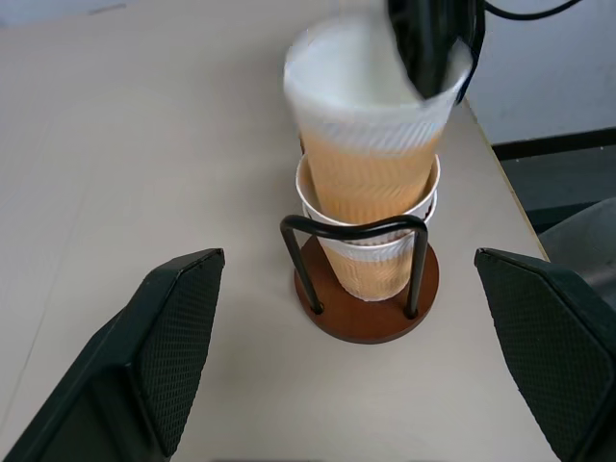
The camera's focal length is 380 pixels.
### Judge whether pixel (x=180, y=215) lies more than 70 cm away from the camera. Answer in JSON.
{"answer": false}

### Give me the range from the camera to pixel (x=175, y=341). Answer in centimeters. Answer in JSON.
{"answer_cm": 7.1}

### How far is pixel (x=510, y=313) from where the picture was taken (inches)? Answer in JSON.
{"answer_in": 3.4}

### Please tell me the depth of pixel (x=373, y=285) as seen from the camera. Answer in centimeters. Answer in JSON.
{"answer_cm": 23.1}

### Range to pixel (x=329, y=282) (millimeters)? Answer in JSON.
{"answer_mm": 274}

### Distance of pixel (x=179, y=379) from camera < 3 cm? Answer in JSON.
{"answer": false}

